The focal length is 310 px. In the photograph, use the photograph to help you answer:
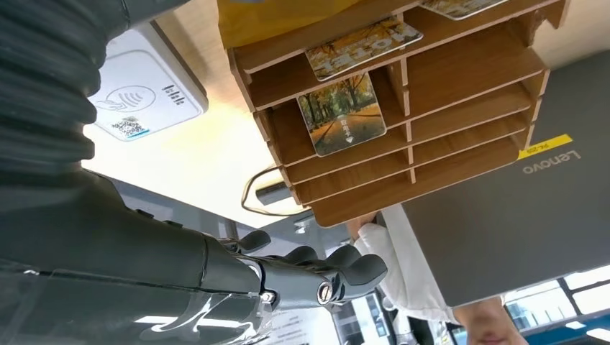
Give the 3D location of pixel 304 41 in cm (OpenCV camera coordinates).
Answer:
(0.0, -7.9, 18.0)

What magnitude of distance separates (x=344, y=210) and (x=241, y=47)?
0.568 feet

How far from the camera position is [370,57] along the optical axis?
5.86 inches

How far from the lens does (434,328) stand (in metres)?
1.747

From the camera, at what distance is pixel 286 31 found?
18.5 centimetres

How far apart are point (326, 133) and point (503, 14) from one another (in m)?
0.130

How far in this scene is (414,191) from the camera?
0.280 metres

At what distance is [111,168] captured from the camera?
349 millimetres

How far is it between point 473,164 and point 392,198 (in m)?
0.076

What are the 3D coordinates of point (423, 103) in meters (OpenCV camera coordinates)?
(0.088, -0.054, 0.228)

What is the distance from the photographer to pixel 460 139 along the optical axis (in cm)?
26.0

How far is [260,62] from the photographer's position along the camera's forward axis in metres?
0.183

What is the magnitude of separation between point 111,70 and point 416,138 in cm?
22.5

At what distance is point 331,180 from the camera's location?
0.275 meters

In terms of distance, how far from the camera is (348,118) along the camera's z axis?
22.8 centimetres

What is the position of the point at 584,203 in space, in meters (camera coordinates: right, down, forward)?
(0.302, 0.029, 0.330)
